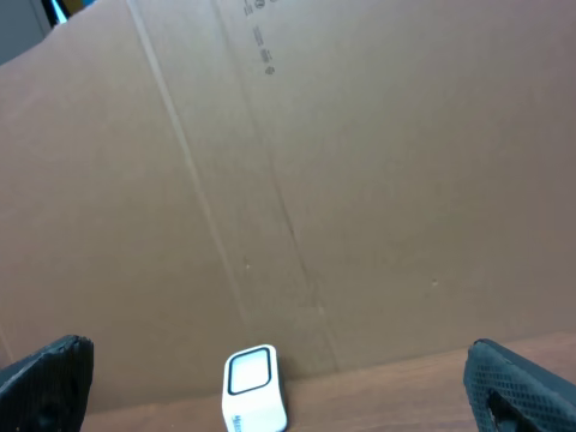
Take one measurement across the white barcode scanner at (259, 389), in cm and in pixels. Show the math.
Physical span ≈ 9.0 cm
Edges: (223, 395), (280, 386)
Span in pixels = √((280 − 223)² + (395 − 386)²) = 58 px
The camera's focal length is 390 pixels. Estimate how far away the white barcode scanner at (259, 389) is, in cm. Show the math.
Depth = focal length × physical span ÷ span in pixels = 390 × 9.0 ÷ 58 = 60.5 cm
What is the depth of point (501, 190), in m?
0.555
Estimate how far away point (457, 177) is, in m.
0.567
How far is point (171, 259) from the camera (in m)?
0.728
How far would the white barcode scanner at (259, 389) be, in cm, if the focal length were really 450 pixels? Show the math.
Depth = focal length × physical span ÷ span in pixels = 450 × 9.0 ÷ 58 = 69.8 cm
